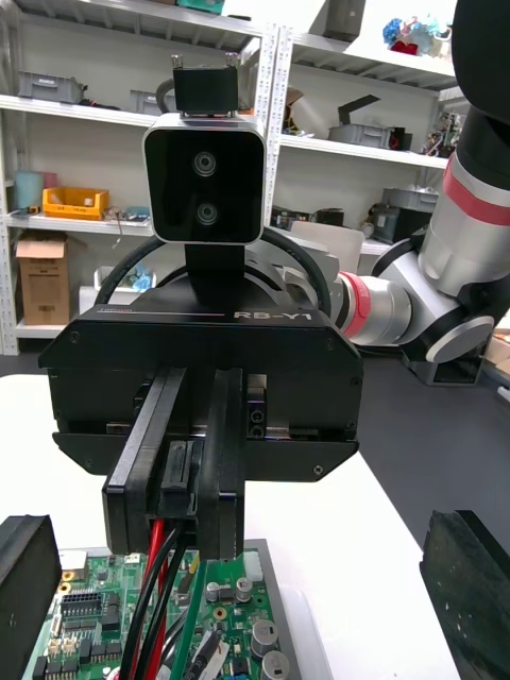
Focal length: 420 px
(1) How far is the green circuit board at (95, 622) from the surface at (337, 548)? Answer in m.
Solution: 0.37 metres
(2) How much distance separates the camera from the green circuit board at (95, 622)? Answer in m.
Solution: 0.30 metres
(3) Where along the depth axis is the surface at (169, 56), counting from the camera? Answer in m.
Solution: 2.43 metres
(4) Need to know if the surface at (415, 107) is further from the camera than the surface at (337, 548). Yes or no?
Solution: yes
